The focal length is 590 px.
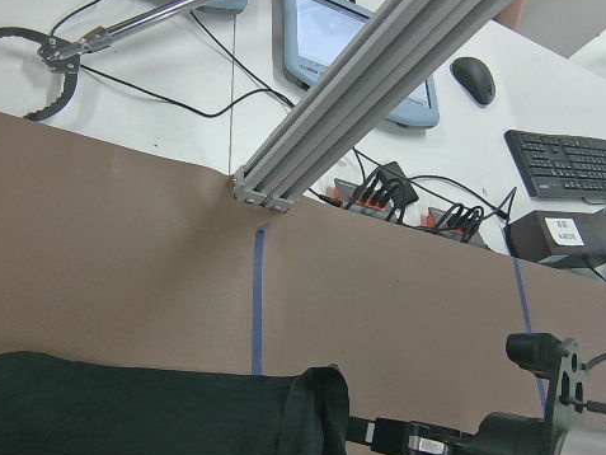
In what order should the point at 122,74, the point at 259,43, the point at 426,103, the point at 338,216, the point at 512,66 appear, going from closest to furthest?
the point at 338,216 < the point at 122,74 < the point at 259,43 < the point at 426,103 < the point at 512,66

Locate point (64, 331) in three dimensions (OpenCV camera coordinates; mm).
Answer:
(-197, 85, 482)

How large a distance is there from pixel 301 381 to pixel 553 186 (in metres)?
0.780

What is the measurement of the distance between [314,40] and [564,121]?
0.669 meters

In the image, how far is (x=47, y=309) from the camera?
0.483m

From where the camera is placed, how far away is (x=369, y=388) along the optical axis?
2.016 ft

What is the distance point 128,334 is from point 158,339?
0.026m

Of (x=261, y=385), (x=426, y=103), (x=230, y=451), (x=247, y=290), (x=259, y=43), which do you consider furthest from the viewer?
(x=426, y=103)

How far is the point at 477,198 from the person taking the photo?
3.345 ft

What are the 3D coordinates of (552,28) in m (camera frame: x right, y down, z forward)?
(0.932, -0.745, 2.239)

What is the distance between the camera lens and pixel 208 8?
35.37 inches

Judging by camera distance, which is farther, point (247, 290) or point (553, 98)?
point (553, 98)

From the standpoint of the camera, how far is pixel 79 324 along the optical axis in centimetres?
49.1

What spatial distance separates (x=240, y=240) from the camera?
611mm

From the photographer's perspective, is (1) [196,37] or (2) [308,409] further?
(1) [196,37]

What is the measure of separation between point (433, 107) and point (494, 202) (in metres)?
0.198

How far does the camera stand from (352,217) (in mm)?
709

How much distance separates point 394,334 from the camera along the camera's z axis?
0.665 meters

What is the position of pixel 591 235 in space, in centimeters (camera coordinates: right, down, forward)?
(50.0, 1.4, 103.9)

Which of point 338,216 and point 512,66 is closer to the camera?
point 338,216

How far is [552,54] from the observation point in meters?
1.434

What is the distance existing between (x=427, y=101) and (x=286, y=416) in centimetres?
66.8

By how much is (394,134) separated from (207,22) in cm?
34.6
